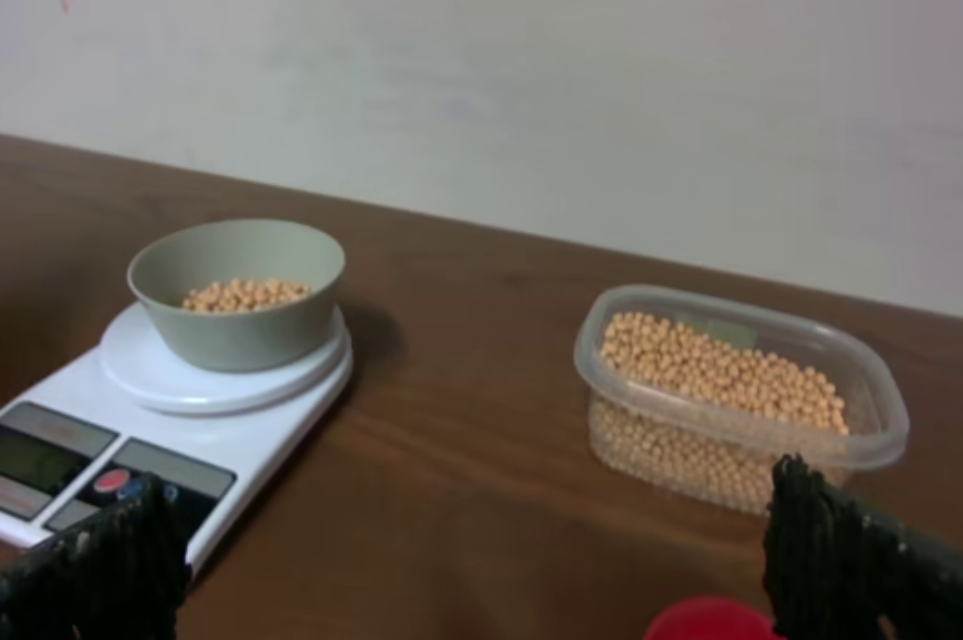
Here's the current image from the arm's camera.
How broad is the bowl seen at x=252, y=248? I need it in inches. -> 4.5 inches
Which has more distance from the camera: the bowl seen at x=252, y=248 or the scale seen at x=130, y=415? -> the bowl
